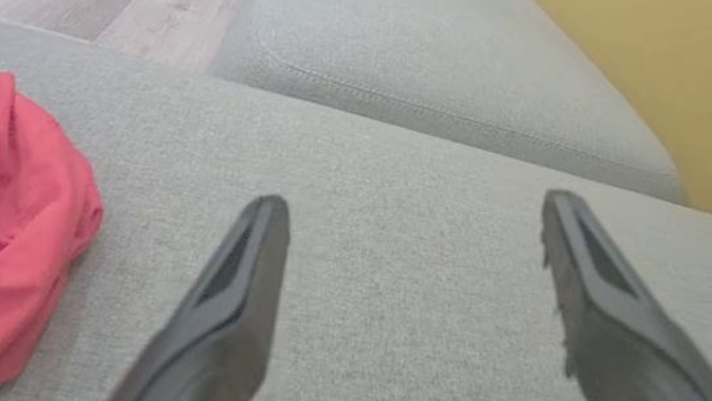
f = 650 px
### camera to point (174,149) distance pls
It's 37.5 centimetres away.

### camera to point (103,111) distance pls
It's 39.2 centimetres away.

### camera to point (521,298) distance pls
It's 34.6 centimetres away.

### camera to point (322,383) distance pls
It's 26.6 centimetres away.

